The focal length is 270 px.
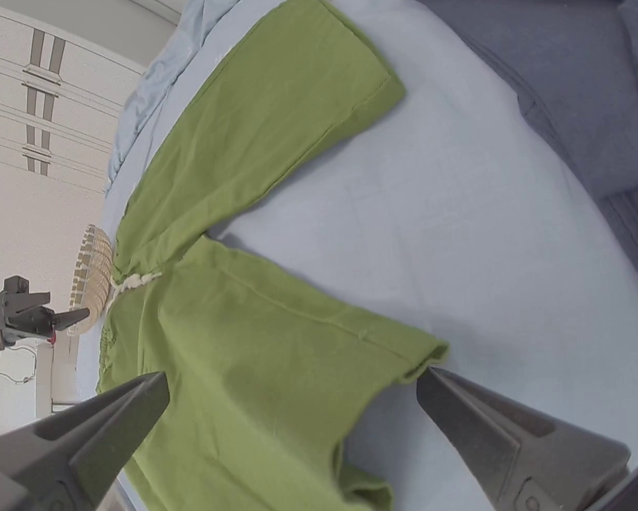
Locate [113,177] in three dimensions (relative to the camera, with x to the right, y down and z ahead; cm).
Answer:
(-91.8, -34.7, 97.2)

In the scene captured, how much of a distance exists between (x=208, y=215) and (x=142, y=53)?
145.9cm

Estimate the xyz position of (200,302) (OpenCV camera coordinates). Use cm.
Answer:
(-8.2, 3.4, 17.5)

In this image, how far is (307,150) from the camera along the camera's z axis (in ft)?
0.487

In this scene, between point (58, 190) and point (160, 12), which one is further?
point (58, 190)

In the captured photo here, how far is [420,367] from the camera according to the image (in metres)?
0.085

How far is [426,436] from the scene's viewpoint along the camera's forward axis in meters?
0.089

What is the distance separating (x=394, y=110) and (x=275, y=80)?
0.133 metres

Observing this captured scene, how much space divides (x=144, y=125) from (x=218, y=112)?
68.3cm

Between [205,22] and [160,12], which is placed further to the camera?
[160,12]

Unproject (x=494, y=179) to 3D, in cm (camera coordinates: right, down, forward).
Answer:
(6.9, -2.8, 9.4)

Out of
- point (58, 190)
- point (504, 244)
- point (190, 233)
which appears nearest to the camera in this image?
point (504, 244)

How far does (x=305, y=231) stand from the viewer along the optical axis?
152mm

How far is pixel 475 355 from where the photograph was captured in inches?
3.43

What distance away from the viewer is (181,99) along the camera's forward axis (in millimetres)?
442

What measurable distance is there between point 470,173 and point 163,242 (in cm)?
25.7

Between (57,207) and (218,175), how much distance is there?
2.815 metres

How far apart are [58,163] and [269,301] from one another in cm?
244.4

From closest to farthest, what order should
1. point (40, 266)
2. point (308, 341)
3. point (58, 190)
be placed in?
point (308, 341), point (58, 190), point (40, 266)

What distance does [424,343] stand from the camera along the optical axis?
0.087 metres

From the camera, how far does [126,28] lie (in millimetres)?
882

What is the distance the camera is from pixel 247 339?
5.28 inches

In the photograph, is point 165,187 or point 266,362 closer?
point 266,362
